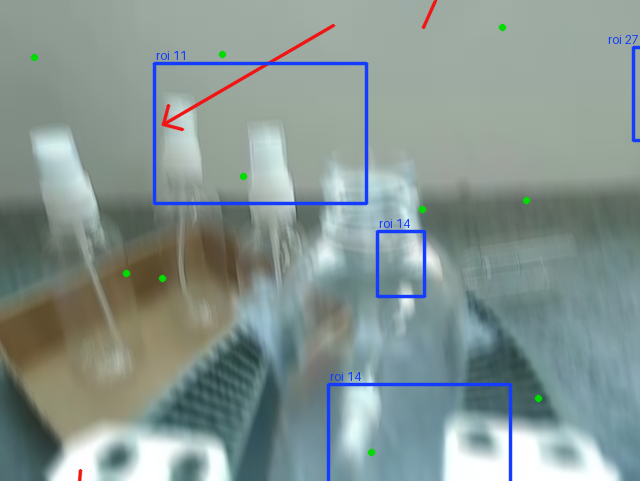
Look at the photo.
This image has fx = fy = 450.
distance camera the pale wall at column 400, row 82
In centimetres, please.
approximately 43 cm
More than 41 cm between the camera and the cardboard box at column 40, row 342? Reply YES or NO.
NO
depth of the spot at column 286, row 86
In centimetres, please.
approximately 42 cm
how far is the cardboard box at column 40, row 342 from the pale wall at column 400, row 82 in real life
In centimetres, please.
approximately 36 cm
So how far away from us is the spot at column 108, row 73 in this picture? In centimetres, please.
approximately 39 cm
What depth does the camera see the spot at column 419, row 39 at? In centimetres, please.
approximately 41 cm
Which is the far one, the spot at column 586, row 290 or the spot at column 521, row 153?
the spot at column 521, row 153
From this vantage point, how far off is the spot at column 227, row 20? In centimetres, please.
approximately 38 cm
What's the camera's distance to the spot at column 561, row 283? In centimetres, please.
approximately 37 cm
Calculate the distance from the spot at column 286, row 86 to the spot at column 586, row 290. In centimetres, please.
approximately 31 cm
